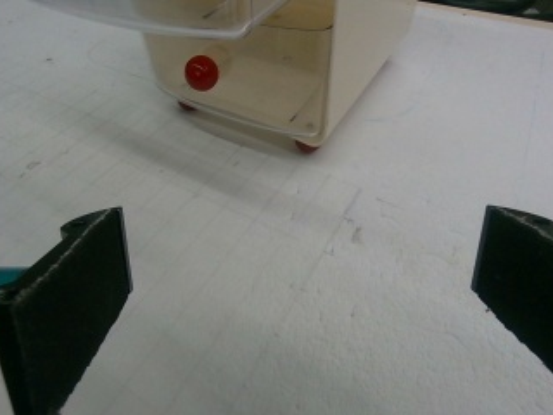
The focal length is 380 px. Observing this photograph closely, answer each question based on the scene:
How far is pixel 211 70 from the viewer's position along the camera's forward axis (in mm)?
184

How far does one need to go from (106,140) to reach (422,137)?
201 mm

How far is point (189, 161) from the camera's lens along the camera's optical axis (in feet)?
0.74

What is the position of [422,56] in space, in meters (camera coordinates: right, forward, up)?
(0.117, 0.305, 0.122)

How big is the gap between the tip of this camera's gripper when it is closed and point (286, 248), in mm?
71

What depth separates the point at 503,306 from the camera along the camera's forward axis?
0.09 m

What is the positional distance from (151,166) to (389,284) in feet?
0.48

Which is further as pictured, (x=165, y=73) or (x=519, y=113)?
(x=519, y=113)

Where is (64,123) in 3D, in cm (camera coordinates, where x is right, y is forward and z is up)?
(-14.6, 25.2, 5.8)

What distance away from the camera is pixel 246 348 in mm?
150

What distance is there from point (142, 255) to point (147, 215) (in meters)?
0.03

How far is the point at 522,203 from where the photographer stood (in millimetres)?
200

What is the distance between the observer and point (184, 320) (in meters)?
0.16

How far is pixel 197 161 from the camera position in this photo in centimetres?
22.4

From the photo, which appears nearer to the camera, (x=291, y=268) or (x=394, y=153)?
(x=291, y=268)

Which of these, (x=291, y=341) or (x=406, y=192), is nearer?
(x=291, y=341)

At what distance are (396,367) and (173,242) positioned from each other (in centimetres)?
11.3

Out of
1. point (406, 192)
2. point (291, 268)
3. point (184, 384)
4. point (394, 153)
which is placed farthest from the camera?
point (394, 153)

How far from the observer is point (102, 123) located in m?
0.25

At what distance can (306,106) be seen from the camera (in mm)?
193

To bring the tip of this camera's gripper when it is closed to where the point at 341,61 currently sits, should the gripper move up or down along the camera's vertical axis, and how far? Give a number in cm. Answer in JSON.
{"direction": "up", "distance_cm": 7.6}

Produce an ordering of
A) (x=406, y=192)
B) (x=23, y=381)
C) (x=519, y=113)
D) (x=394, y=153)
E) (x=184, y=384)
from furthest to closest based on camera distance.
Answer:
(x=519, y=113), (x=394, y=153), (x=406, y=192), (x=184, y=384), (x=23, y=381)

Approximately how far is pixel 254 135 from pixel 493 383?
0.576 ft

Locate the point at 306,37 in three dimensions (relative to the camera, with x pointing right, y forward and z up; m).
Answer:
(0.013, 0.163, 0.074)

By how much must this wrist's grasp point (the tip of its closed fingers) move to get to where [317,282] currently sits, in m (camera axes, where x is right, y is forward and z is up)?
(0.014, 0.057, -0.027)

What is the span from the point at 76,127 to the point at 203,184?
4.31 inches

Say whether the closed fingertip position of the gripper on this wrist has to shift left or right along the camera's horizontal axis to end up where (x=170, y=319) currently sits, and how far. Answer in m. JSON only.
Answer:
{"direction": "left", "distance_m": 0.049}
